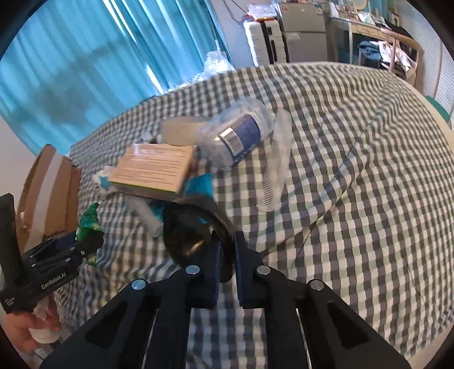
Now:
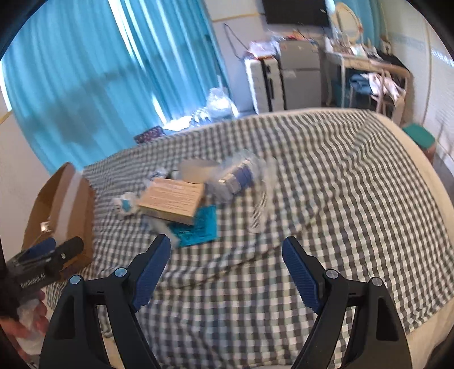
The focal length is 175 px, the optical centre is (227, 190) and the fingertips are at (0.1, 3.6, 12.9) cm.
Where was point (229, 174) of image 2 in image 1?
[226, 129]
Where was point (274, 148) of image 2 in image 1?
[285, 99]
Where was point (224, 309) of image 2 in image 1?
[225, 321]
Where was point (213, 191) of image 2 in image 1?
[208, 156]
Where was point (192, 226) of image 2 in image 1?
[180, 205]
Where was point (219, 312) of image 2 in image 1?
[219, 324]
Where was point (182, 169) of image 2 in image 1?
[165, 130]
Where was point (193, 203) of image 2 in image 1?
[178, 173]
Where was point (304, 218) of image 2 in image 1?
[334, 191]
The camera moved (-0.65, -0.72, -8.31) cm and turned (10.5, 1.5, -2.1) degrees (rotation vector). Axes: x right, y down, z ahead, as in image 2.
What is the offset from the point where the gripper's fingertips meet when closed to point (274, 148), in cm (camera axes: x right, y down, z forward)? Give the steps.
In image 1: (285, 99)
Lens distortion: too large to triangulate
Depth by eye ≈ 34.6 cm
Right of the camera ≈ 9.8 cm
Down from the camera ≈ -8.6 cm
From the fingertips = (right, down, depth) − fingertips = (9.8, -8.6, 34.6) − (0.1, 3.6, 12.9) = (9.7, -12.2, 21.7) cm
Between the fingers? no
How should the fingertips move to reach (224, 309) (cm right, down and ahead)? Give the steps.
In image 1: (225, 321)
Lens distortion: large, but it mostly cancels out here
Corrected for the turn = (225, 321) rotated by (-10.5, -1.5, 2.1) degrees = (213, 380)
Disparity in y = 380 − 309 = 71 px
Pixels from centre = 380 − 190 = 190 px
Depth = (focal length × move down − pixels from centre × move ahead) / disparity = (175 × (-0.72) − 190 × (-8.31)) / 71 = (-126 − (-1578.9)) / 71 = 1452.9 / 71 = 20.5 cm
Right of the camera ≈ -0.4 cm
Down from the camera ≈ 16.9 cm
From the fingertips = (right, down, depth) − fingertips = (-0.4, 16.9, 20.5) − (0.1, 3.6, 12.9) = (-0.5, 13.3, 7.6) cm
Between the fingers? no
